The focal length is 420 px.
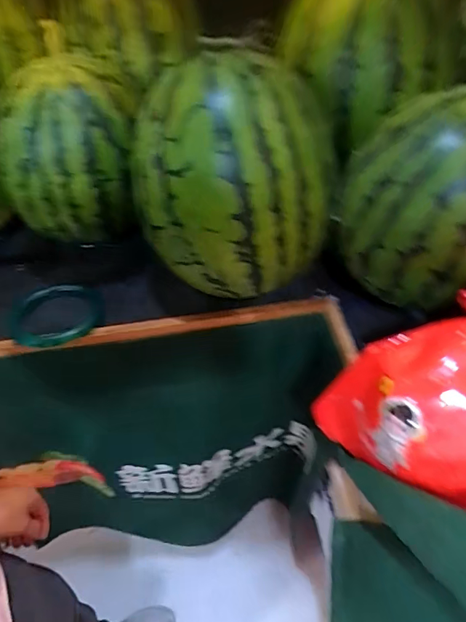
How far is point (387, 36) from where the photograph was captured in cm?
55.4

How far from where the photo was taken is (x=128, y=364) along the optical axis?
71.3 cm

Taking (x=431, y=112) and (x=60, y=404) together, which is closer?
(x=431, y=112)

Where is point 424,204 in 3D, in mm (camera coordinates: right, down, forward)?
(198, -110, 440)

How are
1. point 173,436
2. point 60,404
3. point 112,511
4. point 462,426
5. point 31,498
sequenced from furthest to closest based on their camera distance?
point 112,511
point 173,436
point 60,404
point 31,498
point 462,426

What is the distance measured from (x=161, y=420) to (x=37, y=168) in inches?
19.72

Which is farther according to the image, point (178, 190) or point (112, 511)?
point (112, 511)

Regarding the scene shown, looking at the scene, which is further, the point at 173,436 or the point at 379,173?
the point at 173,436

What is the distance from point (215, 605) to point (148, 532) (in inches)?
11.54

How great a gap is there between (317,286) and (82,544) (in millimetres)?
1189

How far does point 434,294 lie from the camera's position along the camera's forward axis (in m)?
0.51

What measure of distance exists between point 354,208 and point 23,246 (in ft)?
1.91

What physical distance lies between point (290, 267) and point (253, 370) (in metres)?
0.28

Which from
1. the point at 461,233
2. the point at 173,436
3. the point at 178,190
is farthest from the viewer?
the point at 173,436

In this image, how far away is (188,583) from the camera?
4.212 ft

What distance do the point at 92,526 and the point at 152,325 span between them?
101.7cm

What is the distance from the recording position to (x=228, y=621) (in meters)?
1.22

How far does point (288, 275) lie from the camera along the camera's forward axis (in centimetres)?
58.2

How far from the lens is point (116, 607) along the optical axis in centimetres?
126.1

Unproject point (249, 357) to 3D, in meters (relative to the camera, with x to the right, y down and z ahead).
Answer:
(0.029, 0.082, 0.749)

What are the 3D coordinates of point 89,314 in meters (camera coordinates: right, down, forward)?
(-0.229, 0.005, 0.678)

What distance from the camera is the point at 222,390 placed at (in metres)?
0.81

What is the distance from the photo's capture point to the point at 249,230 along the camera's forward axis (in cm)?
49.4
